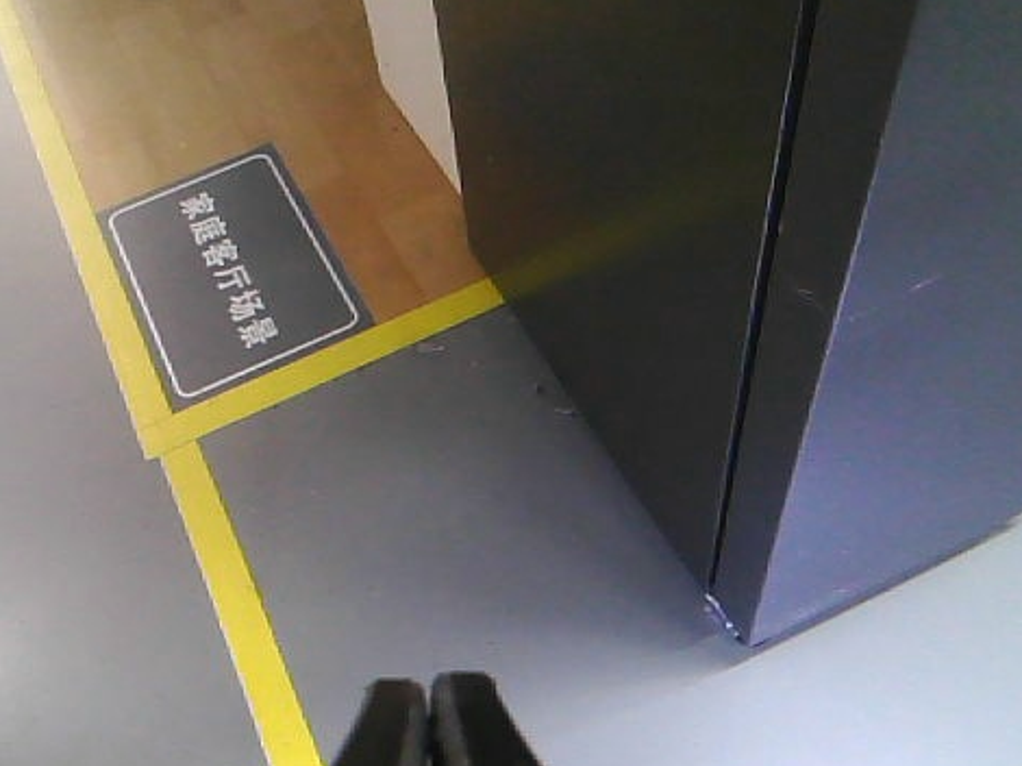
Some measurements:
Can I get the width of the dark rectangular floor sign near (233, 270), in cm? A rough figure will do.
28 centimeters
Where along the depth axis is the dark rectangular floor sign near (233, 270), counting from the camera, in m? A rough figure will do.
1.53 meters
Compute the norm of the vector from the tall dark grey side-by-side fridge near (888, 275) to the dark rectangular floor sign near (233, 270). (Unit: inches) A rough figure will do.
41 inches
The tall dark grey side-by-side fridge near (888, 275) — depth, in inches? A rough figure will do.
26 inches
